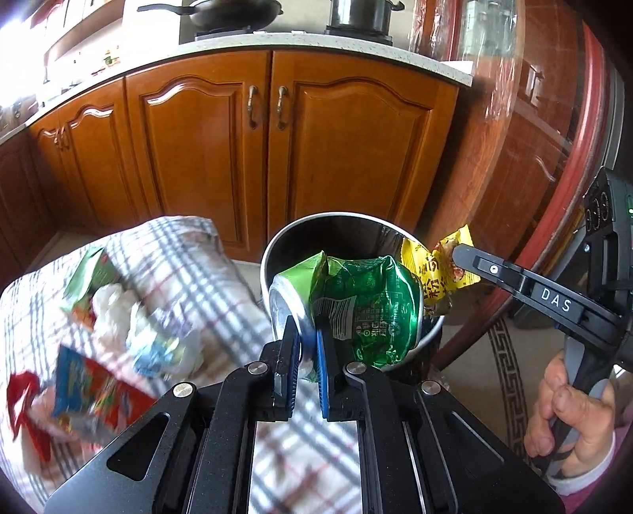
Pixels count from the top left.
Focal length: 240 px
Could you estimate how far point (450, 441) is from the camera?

That's 4.2 centimetres.

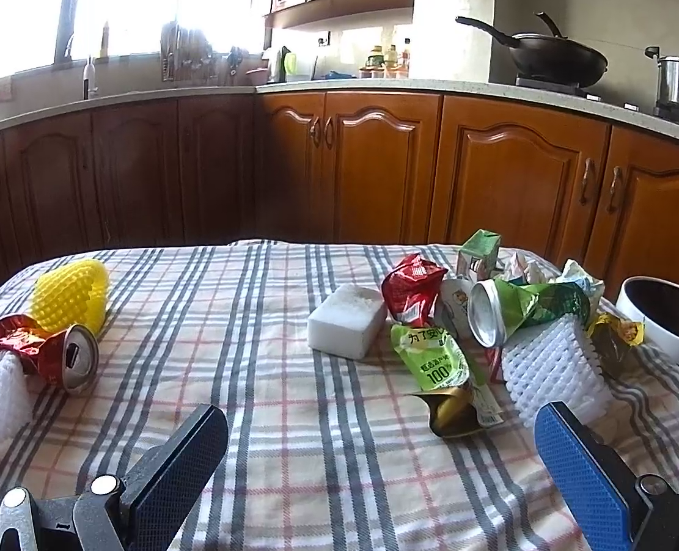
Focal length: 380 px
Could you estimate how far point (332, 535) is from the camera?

That's 15.7 centimetres.

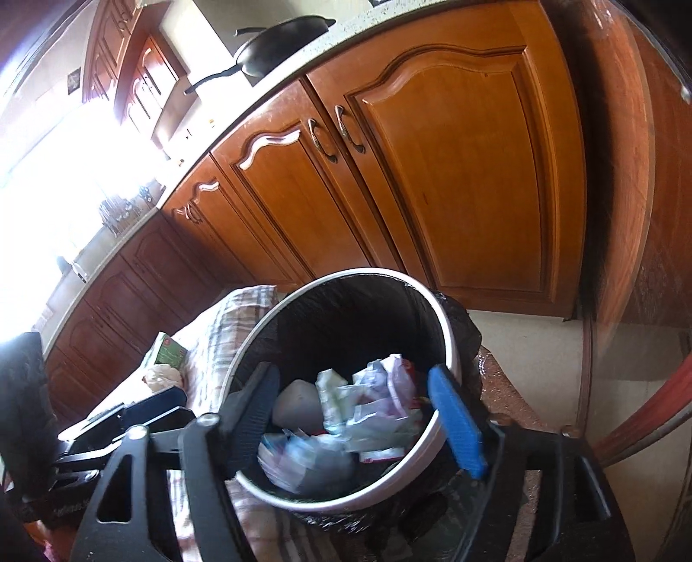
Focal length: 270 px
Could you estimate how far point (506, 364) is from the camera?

That's 57.2 centimetres.

